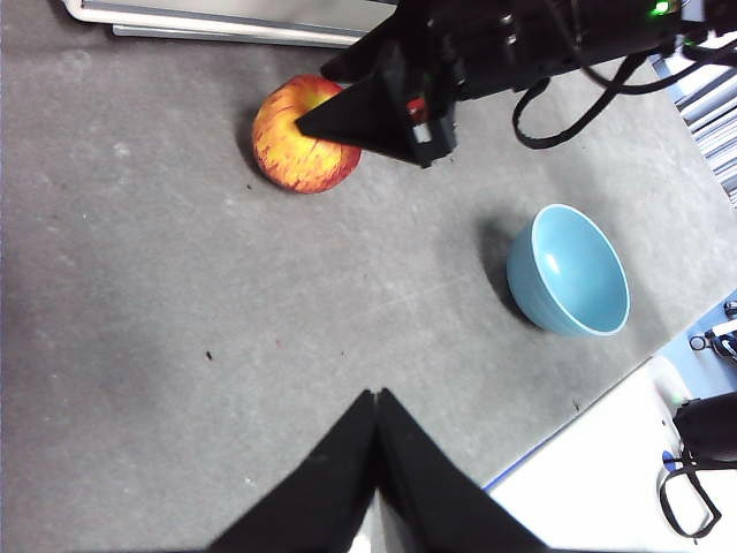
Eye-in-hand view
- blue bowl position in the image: [569, 271]
